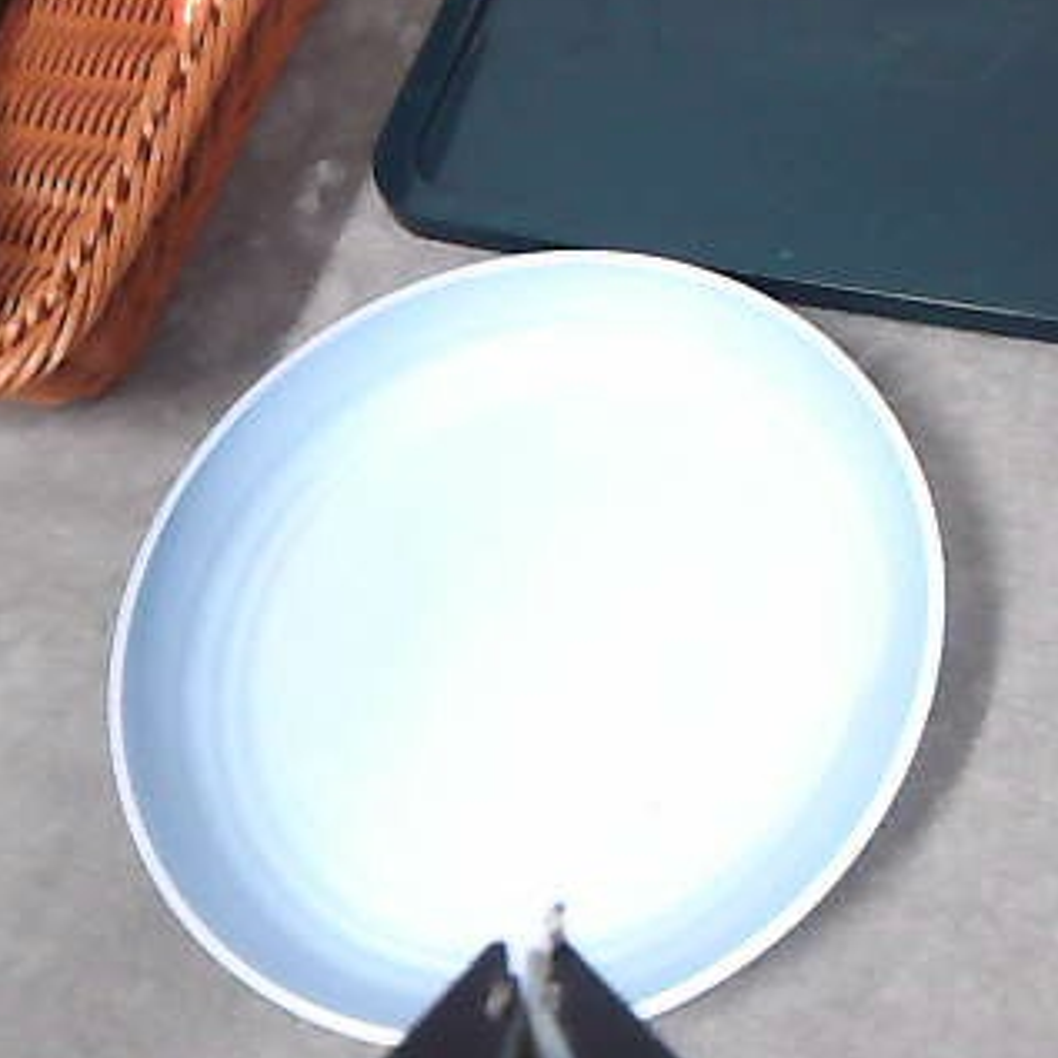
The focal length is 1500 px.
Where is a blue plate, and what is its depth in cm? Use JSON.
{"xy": [532, 635], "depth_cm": 36.8}
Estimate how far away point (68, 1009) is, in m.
0.369
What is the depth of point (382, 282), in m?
0.422
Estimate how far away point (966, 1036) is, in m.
0.307
